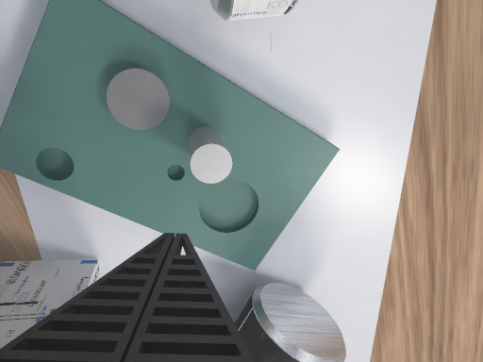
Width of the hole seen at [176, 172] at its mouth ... 1.0 cm
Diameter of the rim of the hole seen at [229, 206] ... 3.9 cm
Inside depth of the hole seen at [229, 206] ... 0.5 cm
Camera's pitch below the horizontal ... 65 degrees
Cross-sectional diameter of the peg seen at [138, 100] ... 3.2 cm
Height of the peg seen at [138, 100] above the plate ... 0.7 cm
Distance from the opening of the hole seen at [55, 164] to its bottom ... 0.8 cm
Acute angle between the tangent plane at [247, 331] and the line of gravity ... 11 degrees
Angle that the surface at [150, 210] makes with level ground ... 0 degrees
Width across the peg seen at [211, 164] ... 2.1 cm
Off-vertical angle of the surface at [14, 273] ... 0 degrees
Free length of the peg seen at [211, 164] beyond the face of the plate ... 3.6 cm
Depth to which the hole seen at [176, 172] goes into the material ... 0.5 cm
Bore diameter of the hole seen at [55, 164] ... 2.0 cm
